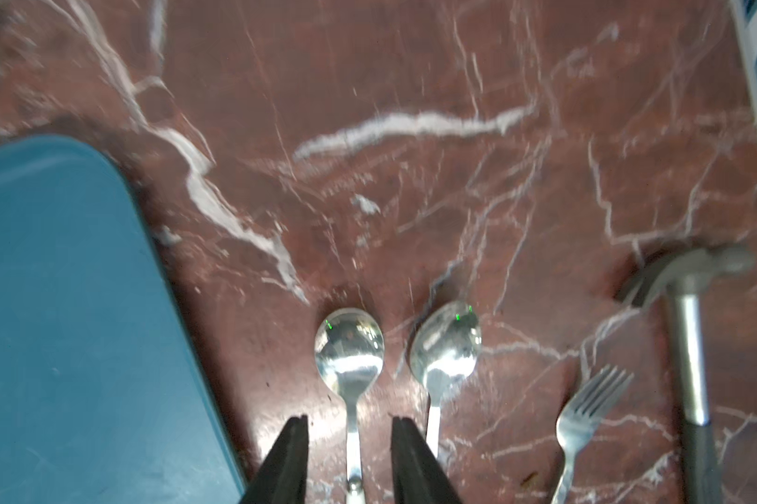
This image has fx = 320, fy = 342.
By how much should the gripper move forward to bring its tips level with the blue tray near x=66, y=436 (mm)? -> Around 44mm forward.
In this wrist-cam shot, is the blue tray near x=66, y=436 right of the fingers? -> No
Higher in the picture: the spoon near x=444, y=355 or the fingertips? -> The spoon near x=444, y=355 is higher in the picture.
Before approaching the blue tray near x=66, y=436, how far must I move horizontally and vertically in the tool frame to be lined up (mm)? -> You'd move 148mm to the left and 65mm down.
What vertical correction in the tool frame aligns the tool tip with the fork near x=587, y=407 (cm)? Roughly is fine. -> Shift 7cm down.
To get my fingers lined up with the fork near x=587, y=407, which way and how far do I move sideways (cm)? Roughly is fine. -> 14cm to the right.
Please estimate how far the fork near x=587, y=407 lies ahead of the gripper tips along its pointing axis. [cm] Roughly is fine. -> Approx. 7cm.
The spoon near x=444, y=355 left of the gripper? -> No
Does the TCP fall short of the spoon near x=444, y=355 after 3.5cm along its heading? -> Yes
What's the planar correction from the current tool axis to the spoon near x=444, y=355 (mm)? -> Go 48mm to the right and 26mm down.
